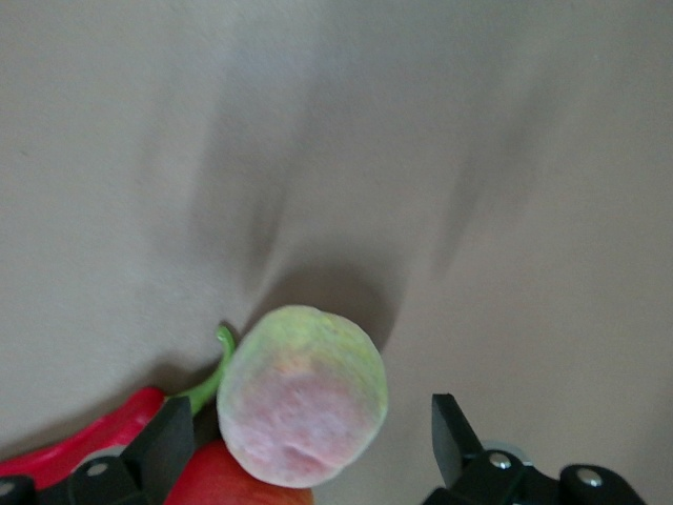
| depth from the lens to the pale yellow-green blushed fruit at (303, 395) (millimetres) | 154 |
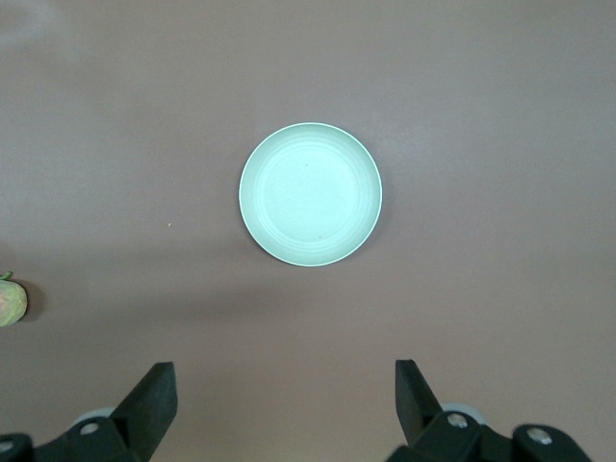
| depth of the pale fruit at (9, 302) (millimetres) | 579 |
